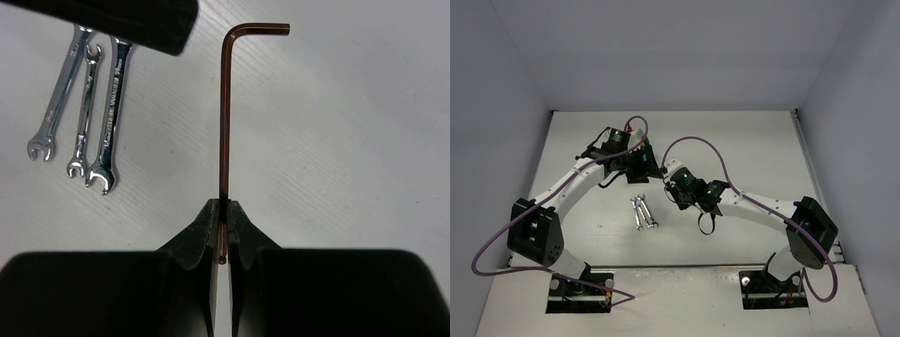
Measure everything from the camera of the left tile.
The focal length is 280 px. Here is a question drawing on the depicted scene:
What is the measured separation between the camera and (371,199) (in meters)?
0.24

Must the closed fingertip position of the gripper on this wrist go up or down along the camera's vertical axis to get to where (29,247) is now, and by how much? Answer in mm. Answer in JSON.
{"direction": "down", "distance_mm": 48}

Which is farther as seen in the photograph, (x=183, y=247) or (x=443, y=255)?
(x=443, y=255)

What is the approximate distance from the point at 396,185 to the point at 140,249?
226 millimetres

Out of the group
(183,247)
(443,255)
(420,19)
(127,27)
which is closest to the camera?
(127,27)

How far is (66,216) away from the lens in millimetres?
232

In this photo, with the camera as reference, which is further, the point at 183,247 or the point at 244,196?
the point at 244,196

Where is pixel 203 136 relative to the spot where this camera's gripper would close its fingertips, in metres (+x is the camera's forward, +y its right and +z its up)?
(0.078, -0.016, 0.047)

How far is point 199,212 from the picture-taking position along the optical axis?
119mm

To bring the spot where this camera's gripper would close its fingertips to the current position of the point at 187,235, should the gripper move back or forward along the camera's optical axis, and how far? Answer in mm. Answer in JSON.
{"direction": "back", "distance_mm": 57}

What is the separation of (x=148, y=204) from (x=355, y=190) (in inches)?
6.91

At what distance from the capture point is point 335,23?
22.0 cm

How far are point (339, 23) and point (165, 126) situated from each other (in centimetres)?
16.3

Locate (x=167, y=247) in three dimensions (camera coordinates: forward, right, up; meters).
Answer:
(0.084, -0.017, -0.024)

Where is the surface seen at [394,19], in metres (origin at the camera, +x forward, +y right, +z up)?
(0.221, 0.139, 0.120)

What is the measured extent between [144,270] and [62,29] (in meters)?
0.24

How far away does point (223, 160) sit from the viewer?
140 mm

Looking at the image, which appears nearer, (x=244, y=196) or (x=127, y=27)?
(x=127, y=27)

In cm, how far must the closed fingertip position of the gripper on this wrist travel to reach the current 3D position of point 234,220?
4.2

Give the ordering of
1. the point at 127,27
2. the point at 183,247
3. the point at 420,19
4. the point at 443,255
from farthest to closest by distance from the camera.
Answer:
the point at 443,255
the point at 420,19
the point at 183,247
the point at 127,27

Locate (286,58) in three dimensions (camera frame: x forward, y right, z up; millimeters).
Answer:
(222, 52, 88)

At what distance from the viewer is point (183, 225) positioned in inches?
9.26

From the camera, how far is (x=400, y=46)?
0.22m

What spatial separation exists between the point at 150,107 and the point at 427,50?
0.759 feet

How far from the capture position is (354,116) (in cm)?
22.8

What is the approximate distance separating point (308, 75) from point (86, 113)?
0.597 feet

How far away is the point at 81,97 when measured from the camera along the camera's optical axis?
222 millimetres
